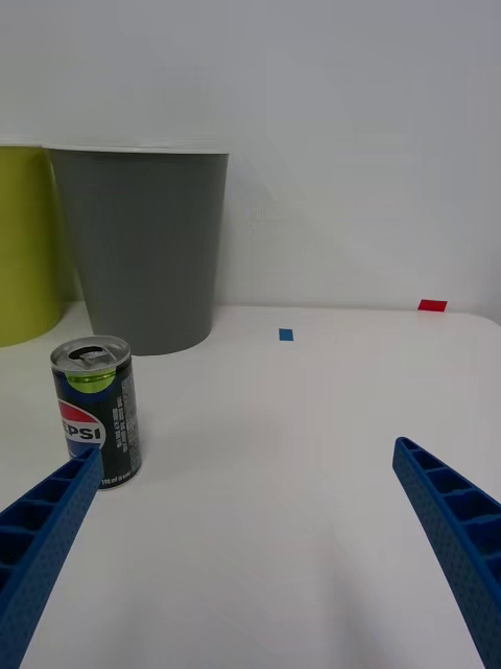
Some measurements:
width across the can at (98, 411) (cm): 4.9
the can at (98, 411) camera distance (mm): 271
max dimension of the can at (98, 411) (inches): 4.4
